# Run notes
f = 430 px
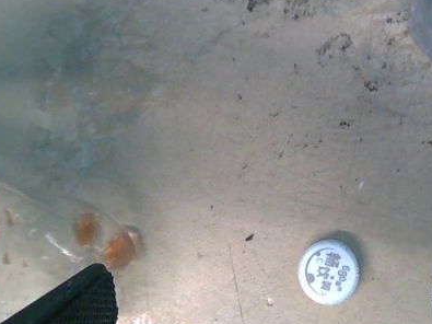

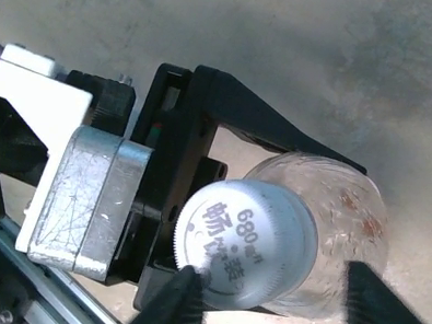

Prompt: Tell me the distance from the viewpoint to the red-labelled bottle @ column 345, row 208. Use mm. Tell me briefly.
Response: Around 182 mm.

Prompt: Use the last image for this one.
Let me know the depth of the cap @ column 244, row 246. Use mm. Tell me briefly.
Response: The camera is 98 mm from the cap @ column 244, row 246.

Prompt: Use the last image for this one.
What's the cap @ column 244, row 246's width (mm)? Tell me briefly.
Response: Something like 35 mm.

